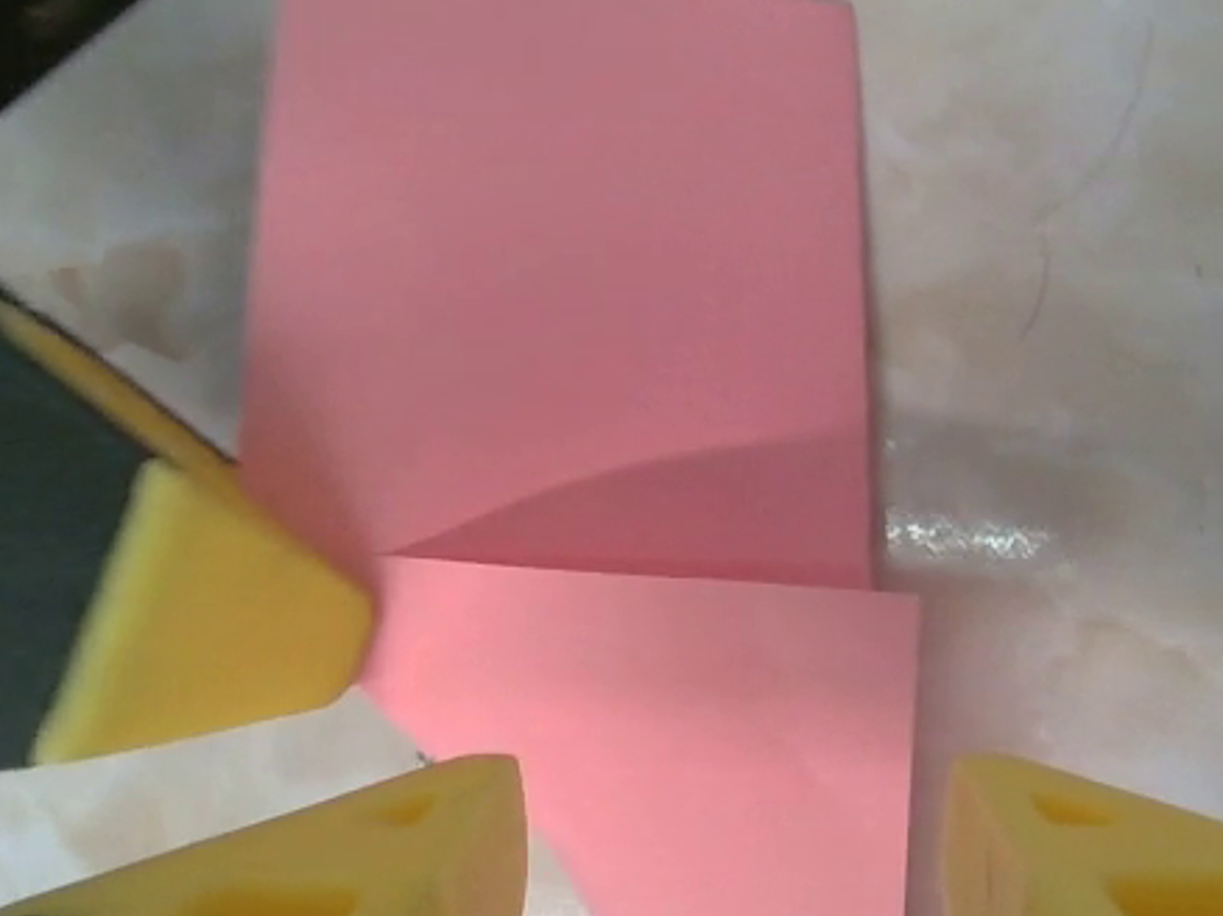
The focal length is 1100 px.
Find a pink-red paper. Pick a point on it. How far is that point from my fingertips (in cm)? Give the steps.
Where the fingertips would meet: pixel (737, 806), depth ≈ 9.3 cm
Pink-red paper: pixel (668, 224), depth ≈ 18.8 cm
Forward = object depth − fingertip depth = 18.8 − 9.3 = 9.5 cm
Right of the fingertips ≈ -1.1 cm
Down from the fingertips ≈ -6.4 cm
Total distance = √(forward² + right² + down²) = √(9.5² + (-1.1)² + (-6.4)²) = 11.5 cm
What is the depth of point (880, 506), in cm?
18.3
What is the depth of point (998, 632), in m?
0.174
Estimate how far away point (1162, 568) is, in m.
0.168
